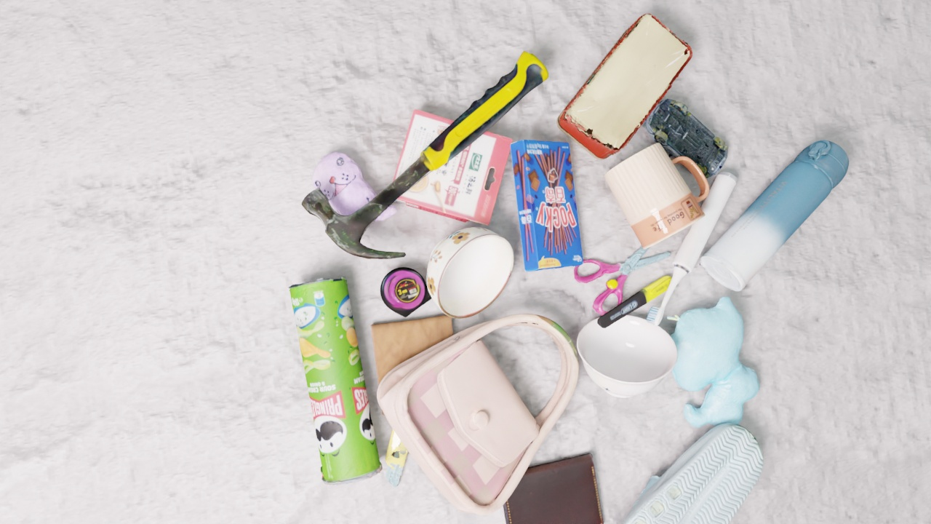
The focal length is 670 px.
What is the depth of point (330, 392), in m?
0.75
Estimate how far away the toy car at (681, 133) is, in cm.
85.6
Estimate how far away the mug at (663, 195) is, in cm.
82.6
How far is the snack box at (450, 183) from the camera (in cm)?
82.2
